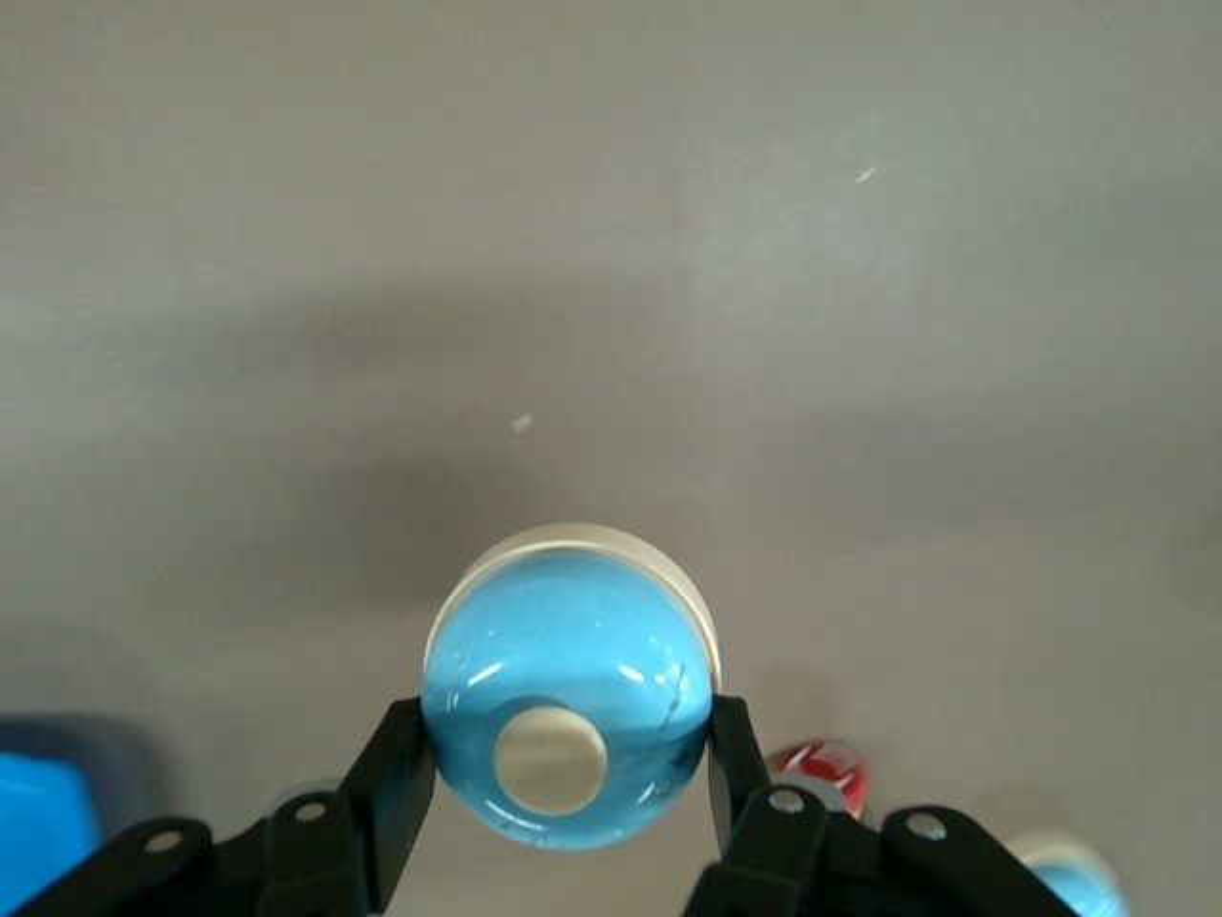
Input: How far does the bell lie from the point of view of this shot? Use cm. Tell me briefly.
Output: Around 13.0 cm.
Input: To grasp the bell, what opening width is needed? Use cm. Tell me briefly.
Output: About 5.6 cm.
